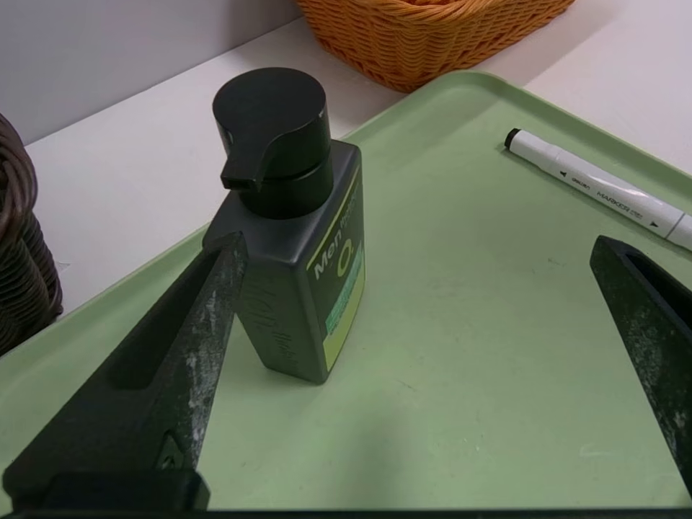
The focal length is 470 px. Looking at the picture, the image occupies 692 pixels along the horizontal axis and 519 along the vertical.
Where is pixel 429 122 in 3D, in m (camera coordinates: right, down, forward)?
(0.061, -0.099, 0.334)

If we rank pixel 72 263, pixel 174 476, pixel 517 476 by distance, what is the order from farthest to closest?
pixel 72 263, pixel 517 476, pixel 174 476

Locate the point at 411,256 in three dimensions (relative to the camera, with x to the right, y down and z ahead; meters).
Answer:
(0.038, -0.001, 0.265)

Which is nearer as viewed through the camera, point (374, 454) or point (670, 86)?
point (374, 454)

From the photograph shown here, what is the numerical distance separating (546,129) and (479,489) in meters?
0.25

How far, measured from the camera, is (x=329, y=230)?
157mm

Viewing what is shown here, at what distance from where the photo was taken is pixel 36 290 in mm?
221

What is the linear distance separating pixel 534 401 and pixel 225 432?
0.14 metres

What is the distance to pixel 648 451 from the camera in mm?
194

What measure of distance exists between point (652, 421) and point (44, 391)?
11.27 inches

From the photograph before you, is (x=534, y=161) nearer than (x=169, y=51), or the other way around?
(x=534, y=161)

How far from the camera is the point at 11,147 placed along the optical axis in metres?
0.18

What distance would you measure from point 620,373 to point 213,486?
0.20 metres

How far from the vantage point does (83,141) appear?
13.47 inches

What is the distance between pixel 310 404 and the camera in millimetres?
219

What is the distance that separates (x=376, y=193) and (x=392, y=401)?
0.13 metres

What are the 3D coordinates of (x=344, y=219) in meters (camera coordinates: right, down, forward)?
(0.000, -0.015, 0.172)

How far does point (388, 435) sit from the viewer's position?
0.21m

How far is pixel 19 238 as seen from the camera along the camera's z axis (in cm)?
18.8

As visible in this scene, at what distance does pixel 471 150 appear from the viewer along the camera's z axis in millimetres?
315

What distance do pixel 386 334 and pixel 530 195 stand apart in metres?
0.13

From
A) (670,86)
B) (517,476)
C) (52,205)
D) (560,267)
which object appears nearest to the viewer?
(517,476)

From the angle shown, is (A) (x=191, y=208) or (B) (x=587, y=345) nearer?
(B) (x=587, y=345)
